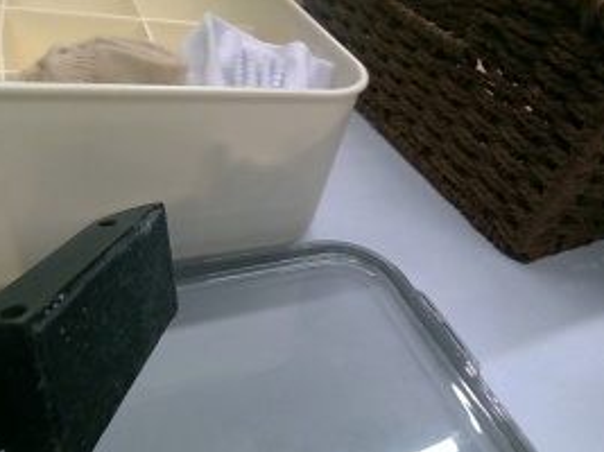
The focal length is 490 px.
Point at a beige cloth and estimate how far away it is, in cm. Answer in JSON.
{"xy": [102, 59], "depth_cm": 14.7}
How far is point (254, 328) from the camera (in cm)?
17.3
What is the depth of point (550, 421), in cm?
17.5
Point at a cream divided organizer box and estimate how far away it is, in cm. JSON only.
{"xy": [16, 159], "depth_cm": 13.0}
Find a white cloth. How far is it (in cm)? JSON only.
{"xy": [231, 62], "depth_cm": 19.5}
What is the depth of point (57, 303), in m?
0.06
